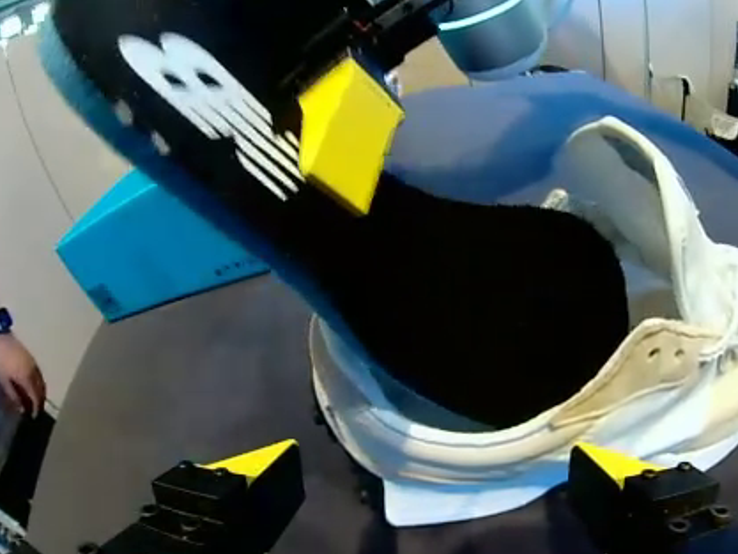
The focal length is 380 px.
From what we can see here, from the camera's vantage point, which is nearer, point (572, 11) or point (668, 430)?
point (668, 430)

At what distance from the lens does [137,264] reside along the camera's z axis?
0.386 m

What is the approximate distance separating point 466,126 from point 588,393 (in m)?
0.565

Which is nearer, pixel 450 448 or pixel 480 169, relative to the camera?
pixel 450 448

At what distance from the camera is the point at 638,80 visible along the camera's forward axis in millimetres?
1541

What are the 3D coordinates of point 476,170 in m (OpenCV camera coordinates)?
(0.128, -0.132, 0.434)

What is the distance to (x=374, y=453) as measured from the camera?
0.129m

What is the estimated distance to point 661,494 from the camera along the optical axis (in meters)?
0.048

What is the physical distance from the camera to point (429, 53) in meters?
1.947

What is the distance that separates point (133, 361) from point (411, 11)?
41.5cm

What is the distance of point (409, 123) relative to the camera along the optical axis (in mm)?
662

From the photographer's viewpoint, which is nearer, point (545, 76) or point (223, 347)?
point (223, 347)

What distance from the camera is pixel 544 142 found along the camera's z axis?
0.456 meters

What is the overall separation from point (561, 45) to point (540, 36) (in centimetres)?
195.1

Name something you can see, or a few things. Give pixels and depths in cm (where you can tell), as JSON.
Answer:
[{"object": "shoe", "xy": [671, 353]}, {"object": "white paper sheet", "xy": [459, 500], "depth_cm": 15.1}]

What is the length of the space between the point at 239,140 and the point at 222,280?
0.358 metres

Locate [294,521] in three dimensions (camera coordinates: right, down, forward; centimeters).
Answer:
(-5.0, 14.0, 18.3)

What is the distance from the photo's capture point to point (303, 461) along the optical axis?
21.4 centimetres
